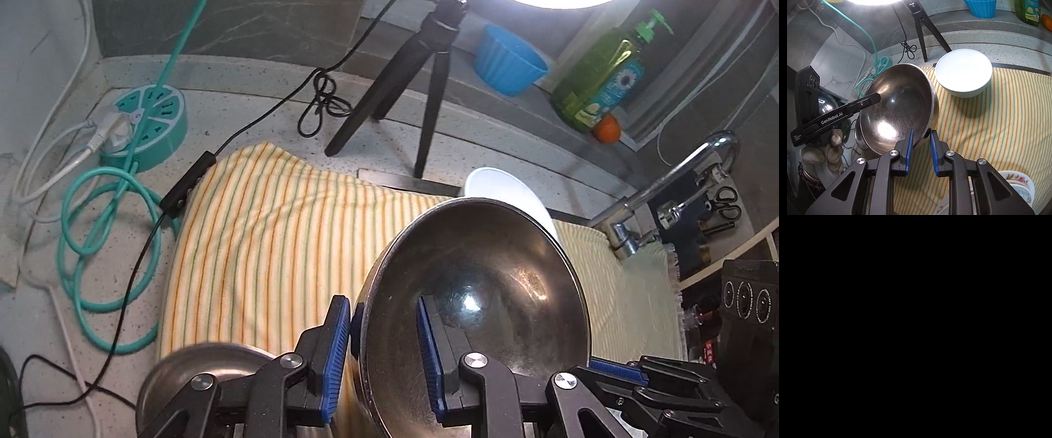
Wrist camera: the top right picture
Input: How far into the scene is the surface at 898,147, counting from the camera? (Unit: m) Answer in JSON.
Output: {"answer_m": 0.087}
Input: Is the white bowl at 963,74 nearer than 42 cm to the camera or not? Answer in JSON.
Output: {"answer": true}
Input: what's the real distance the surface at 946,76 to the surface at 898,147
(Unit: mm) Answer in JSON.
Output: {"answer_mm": 145}
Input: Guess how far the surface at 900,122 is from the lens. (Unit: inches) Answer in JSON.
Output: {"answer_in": 6.7}
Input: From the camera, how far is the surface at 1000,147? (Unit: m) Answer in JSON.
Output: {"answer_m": 0.144}
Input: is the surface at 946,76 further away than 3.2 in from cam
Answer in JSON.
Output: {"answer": true}
